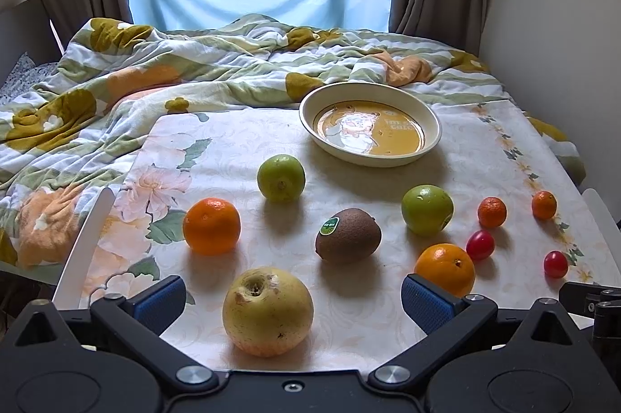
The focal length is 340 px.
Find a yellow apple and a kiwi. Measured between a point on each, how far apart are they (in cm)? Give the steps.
Yellow apple: at (269, 304), depth ≈ 22.3 cm
Kiwi: at (349, 235), depth ≈ 29.2 cm
Difference in the image plane ≈ 7.7 cm
Depth difference = 29.2 - 22.3 = 6.9 cm
Distance = √(difference in the image plane² + depth difference²) = √(7.7² + 6.9²) = 10.3 cm
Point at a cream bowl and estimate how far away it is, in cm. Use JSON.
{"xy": [324, 97], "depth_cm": 48.8}
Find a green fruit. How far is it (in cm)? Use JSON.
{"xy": [426, 207], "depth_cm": 30.8}
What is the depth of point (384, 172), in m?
0.400
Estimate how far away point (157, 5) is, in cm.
136.8
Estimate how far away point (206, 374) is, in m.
0.060
